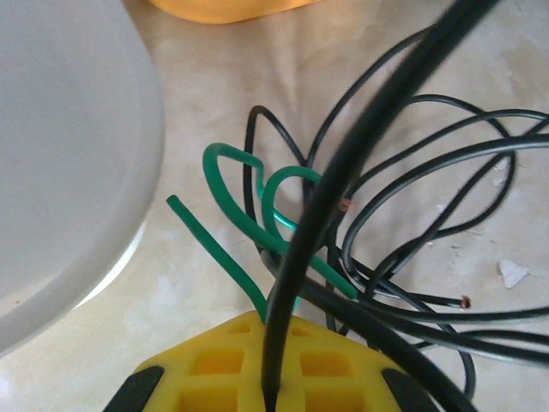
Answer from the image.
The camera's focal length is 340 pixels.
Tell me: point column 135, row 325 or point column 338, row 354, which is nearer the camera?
Point column 338, row 354
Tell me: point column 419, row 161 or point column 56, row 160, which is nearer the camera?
Point column 56, row 160
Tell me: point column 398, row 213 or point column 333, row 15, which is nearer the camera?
Point column 398, row 213
